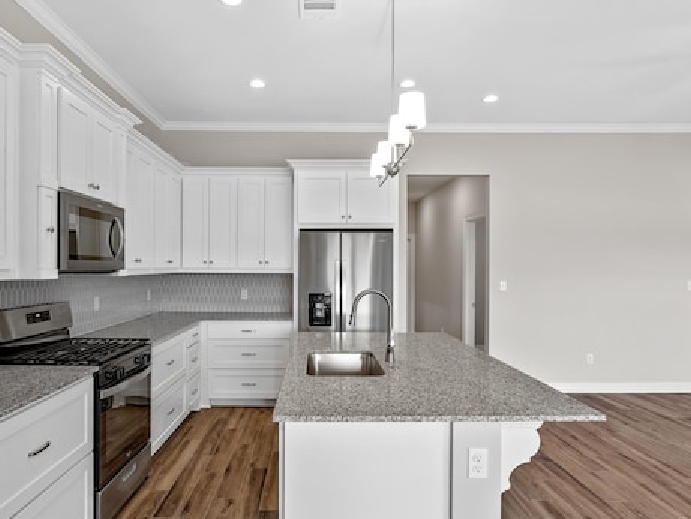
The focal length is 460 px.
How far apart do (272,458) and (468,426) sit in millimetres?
1985

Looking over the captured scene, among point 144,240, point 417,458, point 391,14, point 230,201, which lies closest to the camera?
point 417,458

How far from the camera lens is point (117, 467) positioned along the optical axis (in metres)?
2.33

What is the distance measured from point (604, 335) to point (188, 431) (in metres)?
4.37

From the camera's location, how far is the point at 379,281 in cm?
432

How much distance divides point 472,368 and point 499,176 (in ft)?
11.2

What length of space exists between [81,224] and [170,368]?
142cm

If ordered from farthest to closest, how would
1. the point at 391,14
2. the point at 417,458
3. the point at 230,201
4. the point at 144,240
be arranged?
the point at 230,201, the point at 144,240, the point at 391,14, the point at 417,458

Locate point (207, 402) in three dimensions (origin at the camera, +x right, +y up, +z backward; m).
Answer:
(-1.33, -1.38, -4.30)

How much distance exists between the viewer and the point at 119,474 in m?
2.35

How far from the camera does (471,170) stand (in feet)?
16.7

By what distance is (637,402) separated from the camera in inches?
188

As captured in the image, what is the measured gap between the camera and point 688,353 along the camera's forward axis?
206 inches

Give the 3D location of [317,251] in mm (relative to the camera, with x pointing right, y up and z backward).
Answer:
(-278, 74, -4303)

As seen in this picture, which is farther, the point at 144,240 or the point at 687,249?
the point at 687,249

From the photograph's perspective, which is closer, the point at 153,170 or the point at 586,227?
the point at 153,170

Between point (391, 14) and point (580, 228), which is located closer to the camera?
point (391, 14)

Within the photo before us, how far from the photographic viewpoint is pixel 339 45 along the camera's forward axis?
3.22 meters

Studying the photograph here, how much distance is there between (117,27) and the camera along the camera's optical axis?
2898 millimetres

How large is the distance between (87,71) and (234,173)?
1.60 m

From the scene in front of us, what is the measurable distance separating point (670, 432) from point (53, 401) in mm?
4484

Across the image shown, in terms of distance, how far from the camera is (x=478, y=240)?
21.1 feet

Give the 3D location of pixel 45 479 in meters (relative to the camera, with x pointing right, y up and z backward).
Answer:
(-1.20, -0.88, -1.73)
